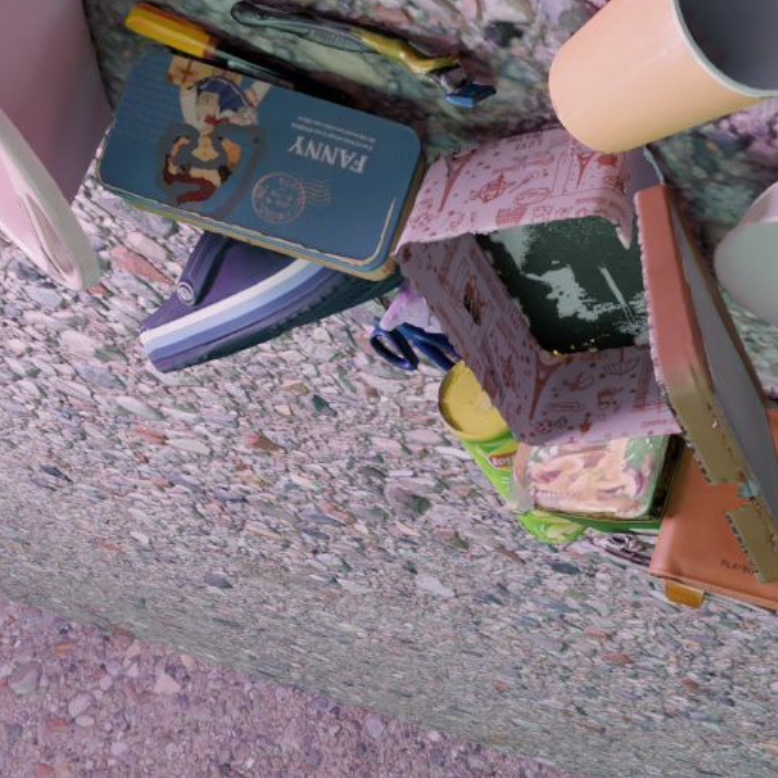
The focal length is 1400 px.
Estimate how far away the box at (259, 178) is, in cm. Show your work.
Endpoints: (113, 117), (408, 208)
Real size ≈ 17.2 cm
Apparent size = √((408 - 113)² + (208 - 117)²) = 309 px
Depth = focal length · real size / apparent size = 1400 · 17.2 / 309 = 77.9 cm
